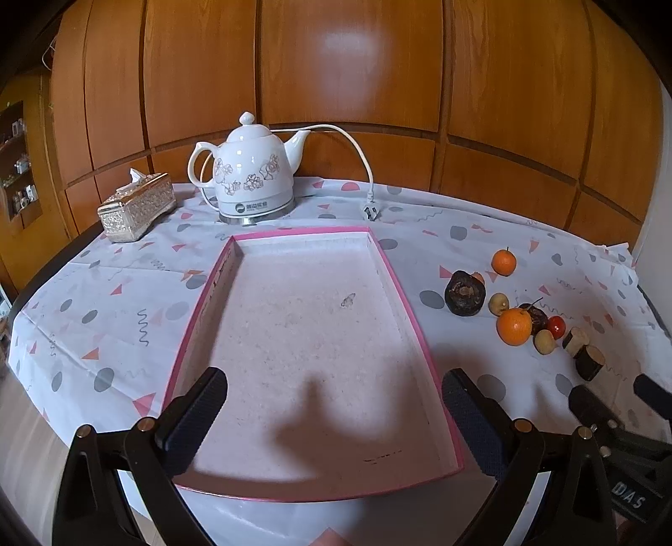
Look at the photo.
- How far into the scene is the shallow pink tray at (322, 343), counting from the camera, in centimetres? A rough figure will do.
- 22 cm
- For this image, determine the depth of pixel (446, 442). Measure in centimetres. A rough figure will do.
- 13 cm
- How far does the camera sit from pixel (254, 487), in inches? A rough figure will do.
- 5 in
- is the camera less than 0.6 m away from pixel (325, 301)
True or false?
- true
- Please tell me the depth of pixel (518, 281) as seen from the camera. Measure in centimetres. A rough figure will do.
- 32 cm
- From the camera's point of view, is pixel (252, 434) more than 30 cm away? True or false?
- false
